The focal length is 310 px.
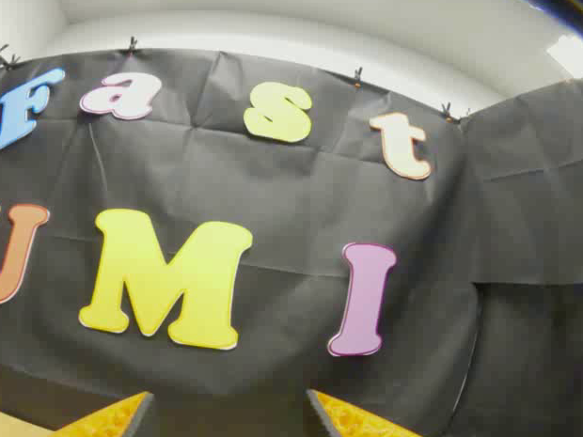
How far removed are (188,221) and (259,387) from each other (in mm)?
445

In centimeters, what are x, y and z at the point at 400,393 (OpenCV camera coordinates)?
(33.0, 51.2, 66.2)

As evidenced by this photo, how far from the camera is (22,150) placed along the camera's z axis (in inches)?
22.66

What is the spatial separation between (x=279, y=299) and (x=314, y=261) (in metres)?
0.129

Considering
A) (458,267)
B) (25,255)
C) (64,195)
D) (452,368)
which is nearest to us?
(25,255)

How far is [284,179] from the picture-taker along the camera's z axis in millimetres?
764

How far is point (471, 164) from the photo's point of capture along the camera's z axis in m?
1.028

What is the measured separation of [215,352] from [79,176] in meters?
0.592

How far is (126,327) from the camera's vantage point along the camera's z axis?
0.506 metres

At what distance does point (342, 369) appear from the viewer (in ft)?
2.070

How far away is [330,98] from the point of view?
98.0cm

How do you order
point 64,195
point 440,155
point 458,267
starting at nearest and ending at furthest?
point 64,195, point 458,267, point 440,155

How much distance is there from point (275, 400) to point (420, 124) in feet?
3.776

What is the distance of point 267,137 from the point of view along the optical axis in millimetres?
813

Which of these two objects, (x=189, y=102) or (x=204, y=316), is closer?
(x=204, y=316)

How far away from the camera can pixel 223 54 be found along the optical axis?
36.24 inches

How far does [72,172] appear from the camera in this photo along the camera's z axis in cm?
61.8

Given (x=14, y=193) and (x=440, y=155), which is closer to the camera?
(x=14, y=193)

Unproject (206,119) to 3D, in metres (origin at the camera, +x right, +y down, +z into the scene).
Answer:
(-0.219, -0.321, 0.780)

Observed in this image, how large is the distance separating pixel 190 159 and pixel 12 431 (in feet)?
2.956

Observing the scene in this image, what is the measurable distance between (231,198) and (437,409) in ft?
2.935

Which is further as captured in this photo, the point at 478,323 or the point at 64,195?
the point at 478,323

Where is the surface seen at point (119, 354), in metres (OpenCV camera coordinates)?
(-0.342, 0.305, 0.476)
